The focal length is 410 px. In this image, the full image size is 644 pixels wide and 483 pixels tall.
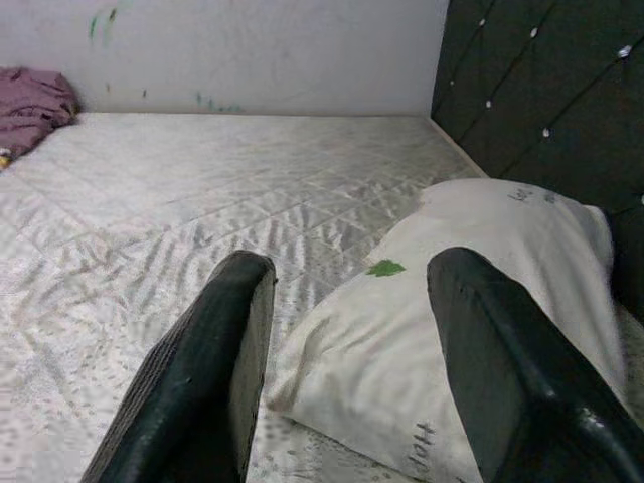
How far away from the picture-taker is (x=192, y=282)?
0.694m

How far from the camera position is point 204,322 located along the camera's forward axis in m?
0.068

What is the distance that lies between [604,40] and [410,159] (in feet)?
1.766

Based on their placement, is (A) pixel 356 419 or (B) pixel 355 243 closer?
(A) pixel 356 419

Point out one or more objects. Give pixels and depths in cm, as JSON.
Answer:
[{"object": "pillow", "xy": [483, 292], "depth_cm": 7.8}]

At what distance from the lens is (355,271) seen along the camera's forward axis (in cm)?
74.0

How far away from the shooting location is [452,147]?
1260 mm

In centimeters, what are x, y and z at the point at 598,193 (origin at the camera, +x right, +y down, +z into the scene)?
(49.6, -8.2, 73.0)

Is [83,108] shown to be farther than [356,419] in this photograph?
Yes

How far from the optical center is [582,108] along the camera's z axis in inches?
30.07

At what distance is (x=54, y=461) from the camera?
443 millimetres

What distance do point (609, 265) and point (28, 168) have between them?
4.159ft

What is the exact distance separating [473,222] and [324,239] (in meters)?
0.322

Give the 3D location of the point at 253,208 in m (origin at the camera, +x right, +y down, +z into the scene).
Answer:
(-0.154, -0.068, 0.911)

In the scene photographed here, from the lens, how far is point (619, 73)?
0.681 meters

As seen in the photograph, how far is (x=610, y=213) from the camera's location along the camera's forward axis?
70.6 centimetres

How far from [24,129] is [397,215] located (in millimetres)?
1101

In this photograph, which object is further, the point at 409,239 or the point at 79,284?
the point at 79,284
